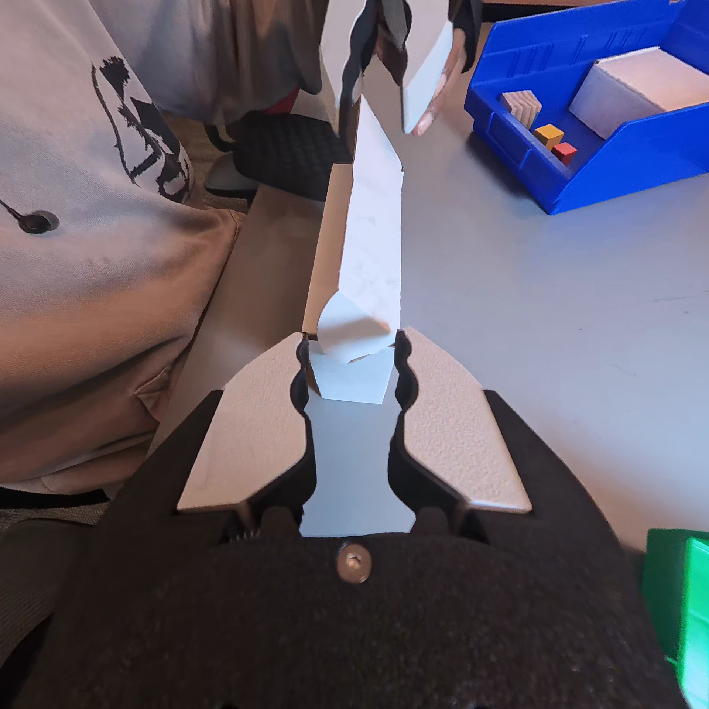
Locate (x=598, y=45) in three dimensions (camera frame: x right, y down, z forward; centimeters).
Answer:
(31.3, -39.7, 38.2)

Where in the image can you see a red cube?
[564, 151]

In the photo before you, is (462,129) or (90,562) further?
(462,129)

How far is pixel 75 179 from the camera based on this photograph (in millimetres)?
220

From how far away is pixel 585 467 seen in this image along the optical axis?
0.227 meters

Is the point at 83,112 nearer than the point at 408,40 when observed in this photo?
No

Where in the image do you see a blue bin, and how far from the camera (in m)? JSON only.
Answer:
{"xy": [613, 184], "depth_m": 0.324}

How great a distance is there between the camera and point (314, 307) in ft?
0.533

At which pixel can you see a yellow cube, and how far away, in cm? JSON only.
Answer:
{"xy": [549, 134], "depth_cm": 36.6}

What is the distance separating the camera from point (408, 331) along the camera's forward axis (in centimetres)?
12.4

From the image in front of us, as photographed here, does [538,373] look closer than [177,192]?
Yes

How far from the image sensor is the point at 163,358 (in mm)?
258

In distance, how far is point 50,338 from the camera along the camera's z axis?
206mm

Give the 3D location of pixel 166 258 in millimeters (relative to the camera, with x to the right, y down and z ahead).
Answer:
(-182, -93, 288)

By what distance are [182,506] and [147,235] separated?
0.301 m

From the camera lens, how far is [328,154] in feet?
1.208

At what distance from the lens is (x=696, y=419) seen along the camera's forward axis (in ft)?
0.793

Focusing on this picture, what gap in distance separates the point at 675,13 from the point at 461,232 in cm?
41.8

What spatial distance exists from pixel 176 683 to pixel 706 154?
22.58 inches

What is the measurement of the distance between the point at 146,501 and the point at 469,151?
0.493 m
